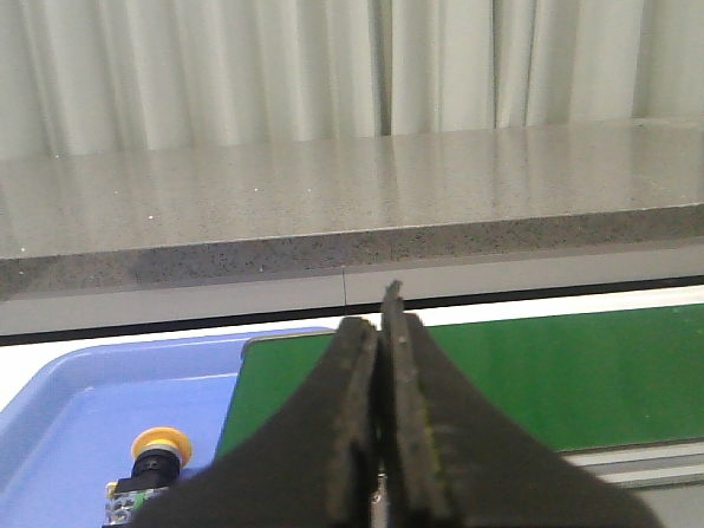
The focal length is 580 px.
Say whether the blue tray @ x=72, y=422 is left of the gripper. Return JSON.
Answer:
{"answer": true}
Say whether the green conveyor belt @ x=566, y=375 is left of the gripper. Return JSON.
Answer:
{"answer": false}
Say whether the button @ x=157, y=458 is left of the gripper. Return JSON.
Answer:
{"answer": true}
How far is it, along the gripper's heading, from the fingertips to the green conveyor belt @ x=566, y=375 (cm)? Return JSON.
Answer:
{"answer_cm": 21.5}
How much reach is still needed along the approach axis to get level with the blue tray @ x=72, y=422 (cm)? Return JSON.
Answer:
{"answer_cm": 28.7}
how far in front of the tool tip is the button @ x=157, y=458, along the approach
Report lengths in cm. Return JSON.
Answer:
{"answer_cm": 20.3}
